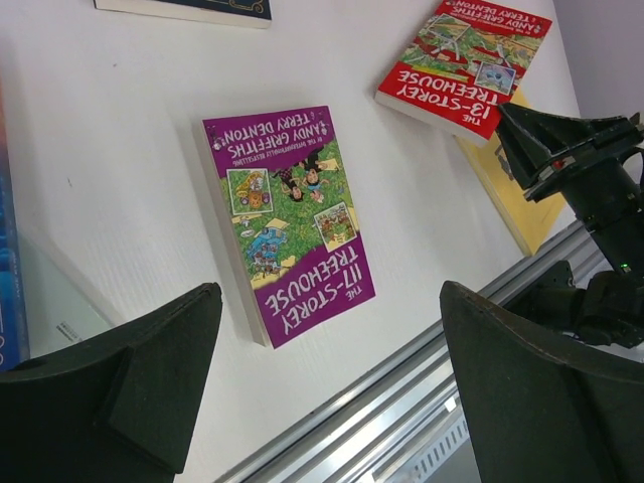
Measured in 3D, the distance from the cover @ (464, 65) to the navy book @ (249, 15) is 9 inches.
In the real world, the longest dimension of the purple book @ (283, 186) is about 8 inches.
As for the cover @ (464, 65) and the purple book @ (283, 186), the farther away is the cover.
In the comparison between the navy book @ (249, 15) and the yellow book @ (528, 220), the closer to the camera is the navy book.
